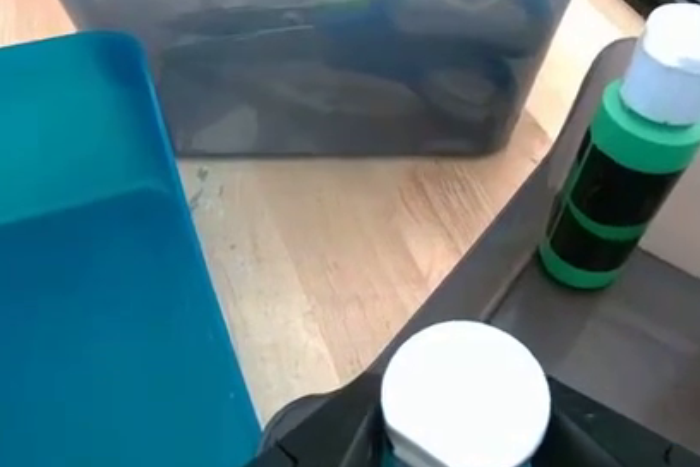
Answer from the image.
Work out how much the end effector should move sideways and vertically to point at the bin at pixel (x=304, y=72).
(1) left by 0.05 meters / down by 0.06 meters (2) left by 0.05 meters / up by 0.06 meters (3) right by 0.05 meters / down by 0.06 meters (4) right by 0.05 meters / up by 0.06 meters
(2) left by 0.05 meters / up by 0.06 meters
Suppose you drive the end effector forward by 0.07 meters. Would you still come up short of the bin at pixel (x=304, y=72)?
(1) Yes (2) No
(1) Yes
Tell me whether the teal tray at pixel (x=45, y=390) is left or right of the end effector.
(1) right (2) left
(2) left
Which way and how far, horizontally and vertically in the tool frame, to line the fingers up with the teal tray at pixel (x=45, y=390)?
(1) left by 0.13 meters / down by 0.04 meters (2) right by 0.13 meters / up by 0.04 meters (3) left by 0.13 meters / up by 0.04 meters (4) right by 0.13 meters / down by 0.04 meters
(1) left by 0.13 meters / down by 0.04 meters
